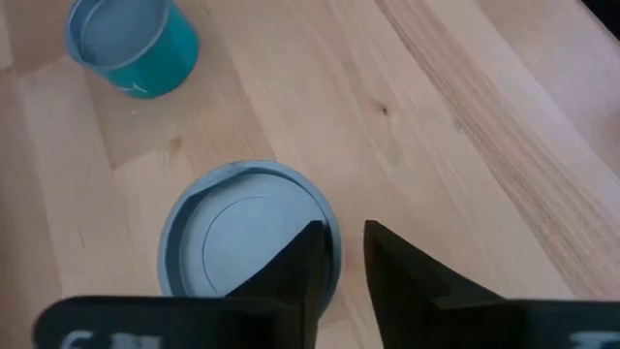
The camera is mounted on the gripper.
Is the distance from the camera to point [263, 51] smaller than the distance from the camera to point [476, 245]? Return a boolean.
False
Work out how much farther point [249, 26] lies from the camera than point [548, 50] does. In centimeters, please.
3.3 cm.
Range to point [181, 85], in centimeters?
19.8 cm.
Check: point [362, 112] nearer than 9.6 cm to camera? Return a boolean.
False
From the camera, how far is point [273, 24], in centimeters?
19.9 cm.
What's the 3D distance point [362, 112] to point [249, 26], in centimeters?
9.6 cm.
